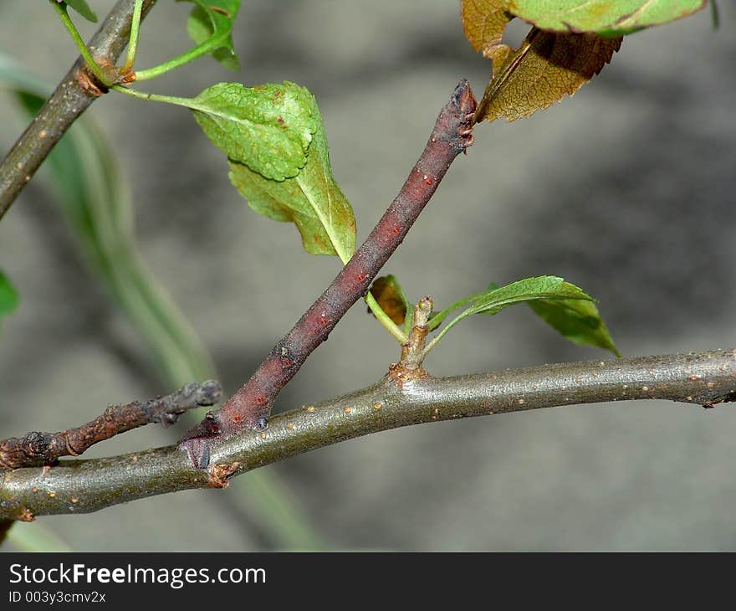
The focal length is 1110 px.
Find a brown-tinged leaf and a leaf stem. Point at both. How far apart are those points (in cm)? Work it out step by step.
Brown-tinged leaf: at (543, 73), depth ≈ 11.4 cm
Leaf stem: at (179, 60), depth ≈ 12.0 cm
Gap in the image plane ≈ 3.8 cm
Depth gap = 12.0 − 11.4 = 0.6 cm
Distance = √(gap in the image plane² + depth gap²) = √(3.8² + 0.6²) = 3.8 cm
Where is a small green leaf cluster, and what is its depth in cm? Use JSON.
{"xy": [525, 291], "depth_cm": 11.7}
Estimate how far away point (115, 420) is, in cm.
11.3
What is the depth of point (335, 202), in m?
0.125
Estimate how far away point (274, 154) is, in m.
0.122
